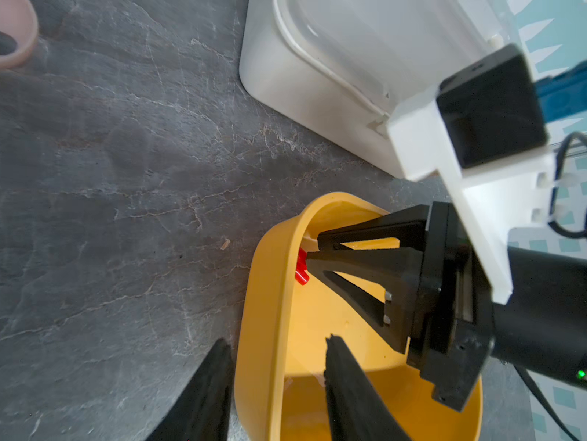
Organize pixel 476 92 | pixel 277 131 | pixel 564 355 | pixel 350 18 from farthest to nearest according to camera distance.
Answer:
1. pixel 277 131
2. pixel 350 18
3. pixel 564 355
4. pixel 476 92

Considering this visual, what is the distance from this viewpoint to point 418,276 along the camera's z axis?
12.9 cm

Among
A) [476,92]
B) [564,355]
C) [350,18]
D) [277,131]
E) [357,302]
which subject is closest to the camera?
[476,92]

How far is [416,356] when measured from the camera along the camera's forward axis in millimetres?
147

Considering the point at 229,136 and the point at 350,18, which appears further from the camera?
the point at 229,136

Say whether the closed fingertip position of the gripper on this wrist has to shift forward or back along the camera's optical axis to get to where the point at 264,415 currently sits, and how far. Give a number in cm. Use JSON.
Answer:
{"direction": "forward", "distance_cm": 1.8}

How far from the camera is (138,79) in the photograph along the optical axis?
14.9 cm

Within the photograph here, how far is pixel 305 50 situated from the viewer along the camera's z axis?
0.151m

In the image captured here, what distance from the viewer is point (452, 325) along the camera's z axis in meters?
0.119

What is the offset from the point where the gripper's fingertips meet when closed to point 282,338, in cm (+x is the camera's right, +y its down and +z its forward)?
(0.2, 0.5, 2.4)

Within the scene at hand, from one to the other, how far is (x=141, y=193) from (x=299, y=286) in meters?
0.133

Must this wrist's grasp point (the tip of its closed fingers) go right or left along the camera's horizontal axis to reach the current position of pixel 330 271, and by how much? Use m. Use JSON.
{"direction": "right", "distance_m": 0.033}

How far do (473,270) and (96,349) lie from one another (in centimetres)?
19.3

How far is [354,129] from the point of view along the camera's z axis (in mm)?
229

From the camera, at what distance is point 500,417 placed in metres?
0.442

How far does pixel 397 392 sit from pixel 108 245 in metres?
0.289

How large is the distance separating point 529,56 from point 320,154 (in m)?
0.461

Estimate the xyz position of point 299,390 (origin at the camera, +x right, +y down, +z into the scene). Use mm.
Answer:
(4, 121, 192)

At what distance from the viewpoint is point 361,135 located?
0.237 metres

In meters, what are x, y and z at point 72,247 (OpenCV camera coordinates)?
(-0.115, 0.013, 0.119)

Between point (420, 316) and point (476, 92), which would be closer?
point (476, 92)

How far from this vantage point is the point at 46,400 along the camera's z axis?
107 millimetres

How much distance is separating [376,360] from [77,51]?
0.326 m

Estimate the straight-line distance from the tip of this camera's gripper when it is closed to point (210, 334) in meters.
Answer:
0.080

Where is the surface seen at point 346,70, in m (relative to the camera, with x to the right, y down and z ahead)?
(0.035, -0.093, 0.165)

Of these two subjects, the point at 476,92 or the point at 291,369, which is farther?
the point at 291,369

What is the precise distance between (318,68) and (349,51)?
2.0cm
